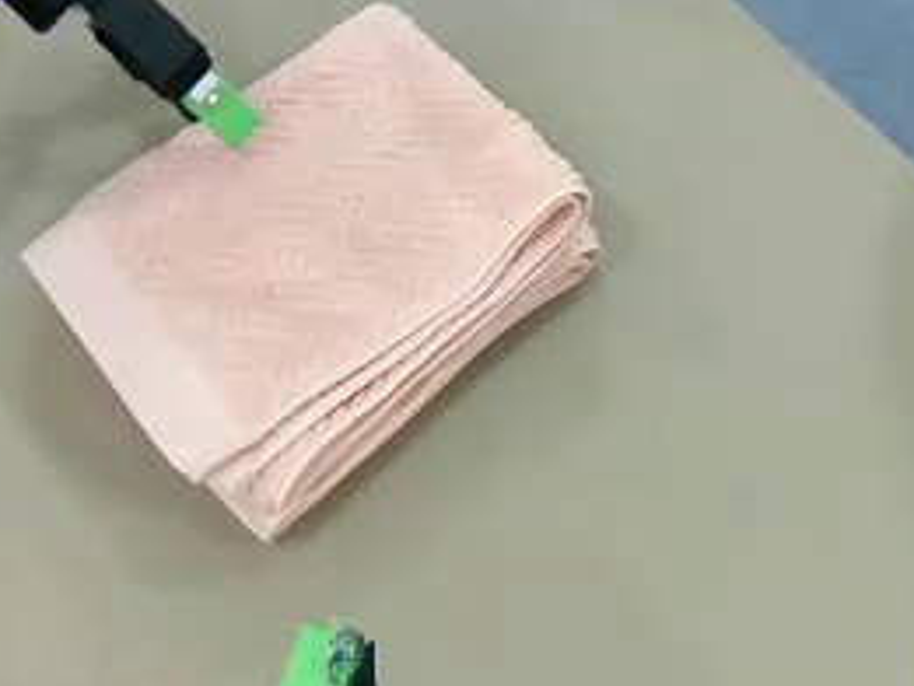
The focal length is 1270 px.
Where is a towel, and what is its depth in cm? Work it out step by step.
Position in the image: (320, 264)
Edges: (131, 407), (498, 103)
Size in pixels = sqrt((498 - 131)**2 + (407 - 103)**2) = 477 px
Physical size ~ 24.5 cm
Distance = focal length * physical size / size in pixels = 1270 * 24.5 / 477 = 65.2 cm
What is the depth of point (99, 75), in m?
0.724
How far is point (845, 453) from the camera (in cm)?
65.1
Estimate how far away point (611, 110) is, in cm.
73.1
